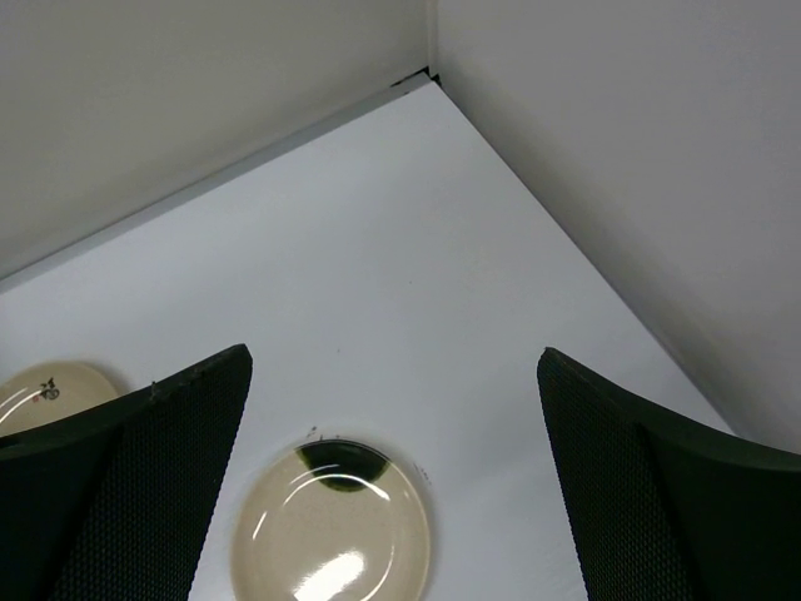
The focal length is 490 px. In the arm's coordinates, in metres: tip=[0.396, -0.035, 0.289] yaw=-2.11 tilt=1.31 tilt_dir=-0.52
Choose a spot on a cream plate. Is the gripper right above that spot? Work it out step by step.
Cream plate: at (332, 526)
Where the gripper would land: (439, 464)
Offset right in the picture: about -0.084 m
Offset up in the picture: about -0.046 m
Picture right, in the arm's axes = (cos(yaw), sin(yaw)) = (cos(-2.11), sin(-2.11)) = (-0.513, -0.858)
Picture up, in the arm's axes = (-sin(yaw), cos(yaw)) = (0.858, -0.513)
Move = offset right * picture right + offset up * picture up = -0.084 * (-0.513, -0.858) + (-0.046) * (0.858, -0.513) = (0.004, 0.096) m
New position = tip + move = (0.396, -0.035) + (0.004, 0.096) = (0.400, 0.061) m
Distance to move = sqrt(0.004^2 + 0.096^2) = 0.096 m
Lined up (within 0.02 m)? 0.096 >= 0.02, so no
